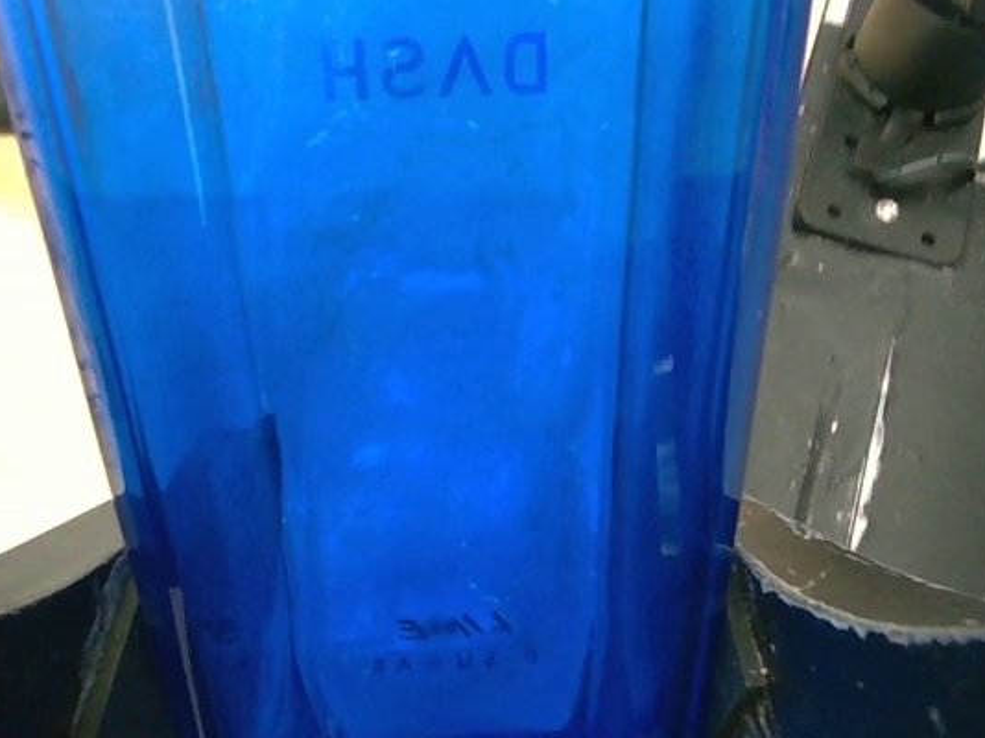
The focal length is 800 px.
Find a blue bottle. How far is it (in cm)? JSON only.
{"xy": [406, 78], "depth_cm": 5.9}
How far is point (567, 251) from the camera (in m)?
0.065
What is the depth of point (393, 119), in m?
0.060
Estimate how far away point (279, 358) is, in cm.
6.6
